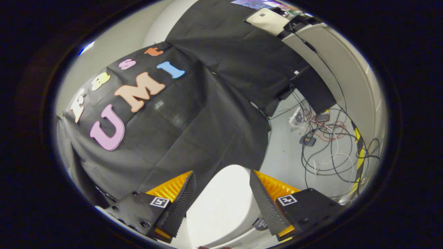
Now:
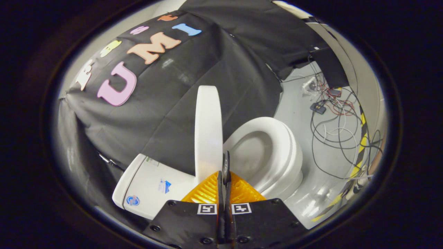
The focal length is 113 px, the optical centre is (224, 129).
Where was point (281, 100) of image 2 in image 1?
[270, 140]
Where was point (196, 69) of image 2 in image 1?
[181, 118]
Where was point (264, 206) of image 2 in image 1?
on the gripper
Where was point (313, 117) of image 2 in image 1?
[304, 151]
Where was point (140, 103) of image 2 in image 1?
[130, 151]
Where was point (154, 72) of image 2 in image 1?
[141, 120]
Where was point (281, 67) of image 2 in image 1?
[267, 102]
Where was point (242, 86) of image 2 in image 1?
[229, 132]
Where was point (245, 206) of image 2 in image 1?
on the gripper
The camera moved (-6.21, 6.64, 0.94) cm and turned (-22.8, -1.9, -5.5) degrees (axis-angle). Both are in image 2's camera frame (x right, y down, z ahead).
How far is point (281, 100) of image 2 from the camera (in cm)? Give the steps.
Same point in image 1: (270, 140)
Lens distortion: too large to triangulate
Estimated depth ≈ 90.2 cm
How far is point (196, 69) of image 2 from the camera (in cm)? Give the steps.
Same point in image 1: (181, 118)
Lens distortion: too large to triangulate
Estimated depth ≈ 63.3 cm
